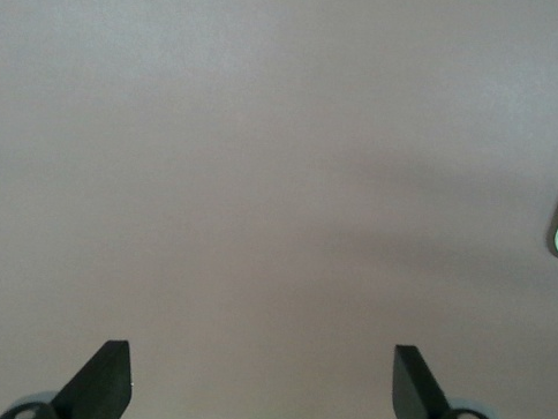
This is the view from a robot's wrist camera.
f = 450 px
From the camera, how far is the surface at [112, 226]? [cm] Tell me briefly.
Approximately 62.0 cm.

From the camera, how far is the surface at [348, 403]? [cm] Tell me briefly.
Approximately 66.1 cm.

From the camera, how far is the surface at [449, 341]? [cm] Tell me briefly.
Approximately 63.5 cm.

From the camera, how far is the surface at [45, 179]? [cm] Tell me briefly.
Approximately 61.0 cm.

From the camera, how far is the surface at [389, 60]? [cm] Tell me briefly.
Approximately 55.8 cm.

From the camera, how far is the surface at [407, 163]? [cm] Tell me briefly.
Approximately 58.5 cm.

